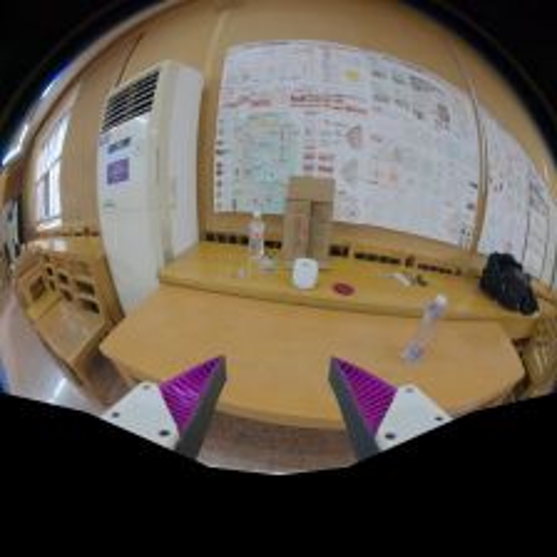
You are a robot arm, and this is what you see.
Q1. So how far away from us is the white floor air conditioner at (145, 180) in this picture (cm)? A rough figure will do. Number only.
A1. 74

Q2. From the camera, how far is the spot at (259, 307) (cm)? A rough figure will do. Number only.
A2. 79

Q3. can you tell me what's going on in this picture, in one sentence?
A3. a gripper with two purple-lined fingers faces a wooden table in a room with bottles, a cardboard box, a tall air conditioner and big printed posters on the wall.

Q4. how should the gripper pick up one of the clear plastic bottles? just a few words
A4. gently around the middle, without squeezing hard

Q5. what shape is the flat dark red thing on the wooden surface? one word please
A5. round

